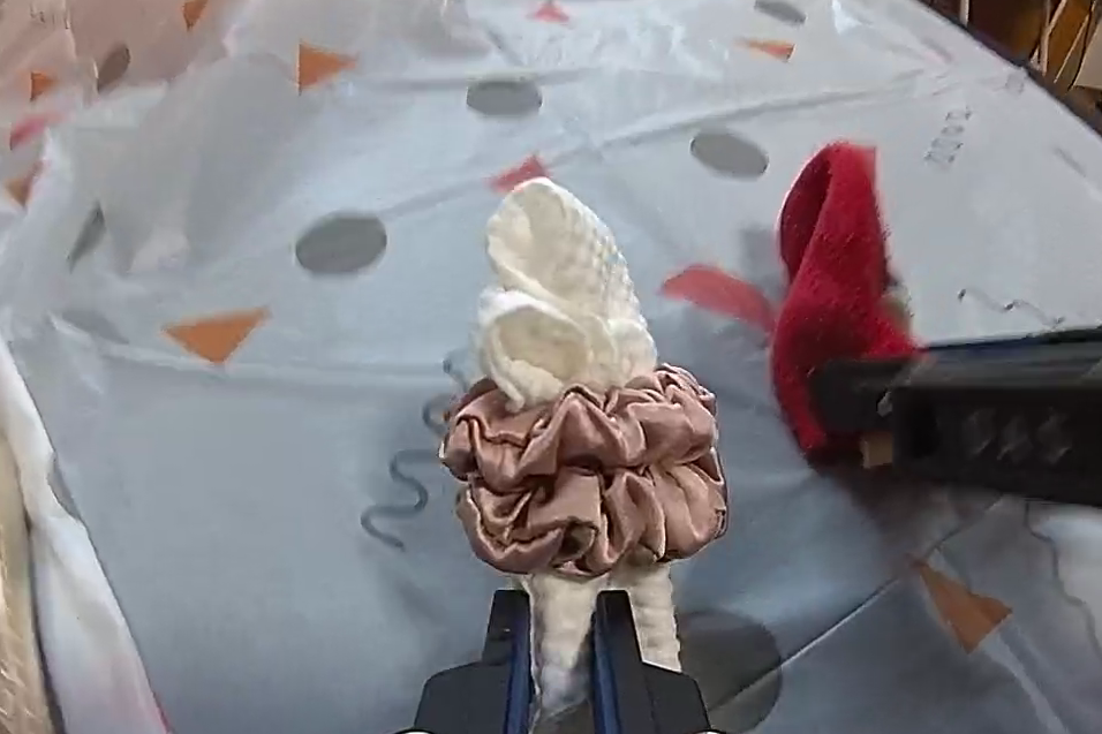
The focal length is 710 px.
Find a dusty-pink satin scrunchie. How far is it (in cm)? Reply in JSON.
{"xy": [595, 479], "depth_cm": 11.0}
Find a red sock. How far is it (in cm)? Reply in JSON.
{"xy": [832, 244], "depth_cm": 16.9}
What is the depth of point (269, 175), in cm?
23.6
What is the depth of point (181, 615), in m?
0.150
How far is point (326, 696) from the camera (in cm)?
14.3
